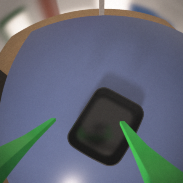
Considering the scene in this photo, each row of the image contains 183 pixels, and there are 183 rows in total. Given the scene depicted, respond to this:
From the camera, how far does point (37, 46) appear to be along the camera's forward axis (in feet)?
1.190

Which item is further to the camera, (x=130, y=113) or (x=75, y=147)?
(x=130, y=113)

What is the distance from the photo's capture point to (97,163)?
168 millimetres

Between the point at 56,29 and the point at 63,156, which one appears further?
the point at 56,29

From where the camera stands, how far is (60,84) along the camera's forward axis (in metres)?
0.258

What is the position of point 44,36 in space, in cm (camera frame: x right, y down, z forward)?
(-27.2, -30.8, 39.2)

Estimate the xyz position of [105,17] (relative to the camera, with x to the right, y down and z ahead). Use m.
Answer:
(0.081, -0.493, 0.437)

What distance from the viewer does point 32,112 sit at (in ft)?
0.759

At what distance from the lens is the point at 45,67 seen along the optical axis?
0.293m

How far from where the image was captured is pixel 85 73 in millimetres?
265

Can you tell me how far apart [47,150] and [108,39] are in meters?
0.447

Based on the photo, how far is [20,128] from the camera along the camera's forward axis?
0.211m

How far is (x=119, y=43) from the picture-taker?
0.313 meters

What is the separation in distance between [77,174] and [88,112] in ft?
0.576

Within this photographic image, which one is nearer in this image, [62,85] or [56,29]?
[62,85]

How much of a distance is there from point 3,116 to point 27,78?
0.659ft

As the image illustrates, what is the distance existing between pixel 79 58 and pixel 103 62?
0.272 ft
